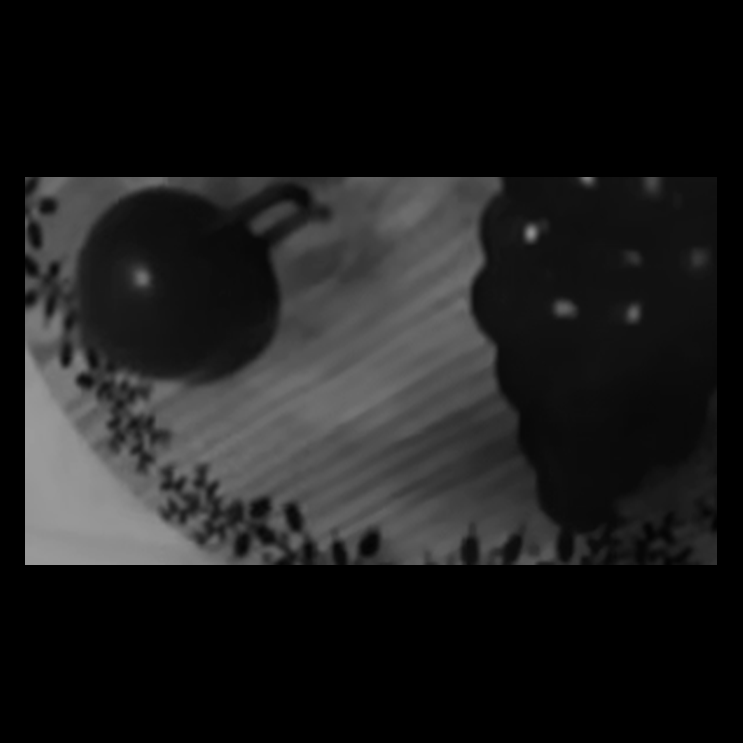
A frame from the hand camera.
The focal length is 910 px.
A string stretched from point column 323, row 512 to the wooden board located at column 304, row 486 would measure 0.4 in.
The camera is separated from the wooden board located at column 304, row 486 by 10.0 in.
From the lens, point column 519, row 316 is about 7.2 in away.
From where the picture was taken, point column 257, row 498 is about 10.2 in away.
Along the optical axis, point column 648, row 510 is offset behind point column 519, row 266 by 1.3 in.
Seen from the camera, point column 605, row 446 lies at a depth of 7.2 in.
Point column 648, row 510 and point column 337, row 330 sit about 3.8 in from each other.
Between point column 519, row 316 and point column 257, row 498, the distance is 4.4 in.
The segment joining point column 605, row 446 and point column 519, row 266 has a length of 1.6 in.
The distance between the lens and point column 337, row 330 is 9.9 in.
